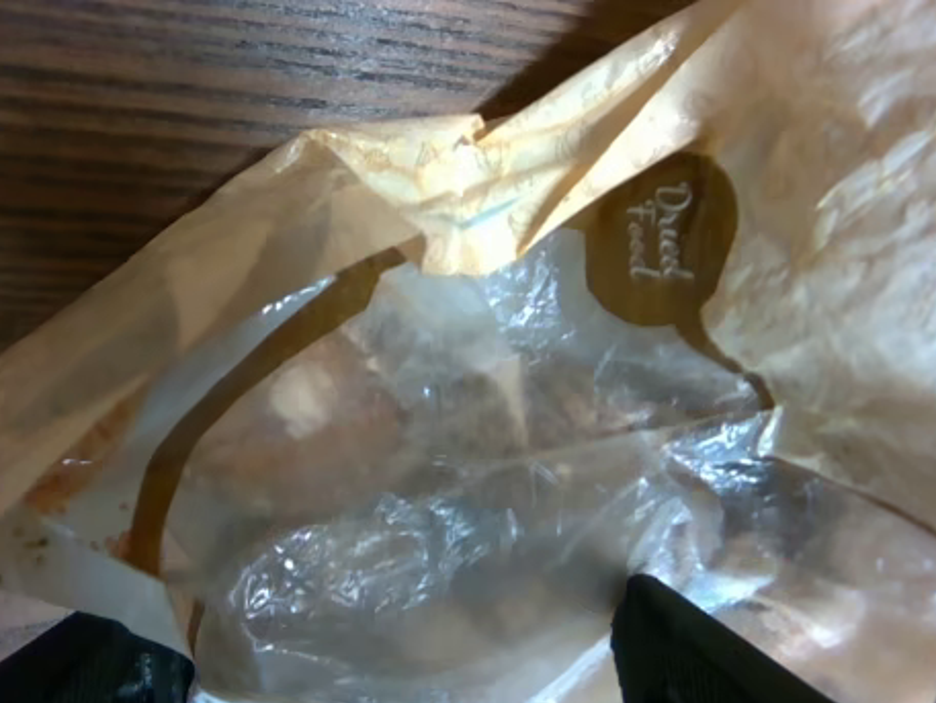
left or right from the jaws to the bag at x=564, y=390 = Right.
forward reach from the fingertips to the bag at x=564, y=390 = 0.024 m.
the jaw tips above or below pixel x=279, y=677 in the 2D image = Above.
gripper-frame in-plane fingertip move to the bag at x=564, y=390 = 0.027 m to the right, 0.022 m up.
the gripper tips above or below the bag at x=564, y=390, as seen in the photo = Below.
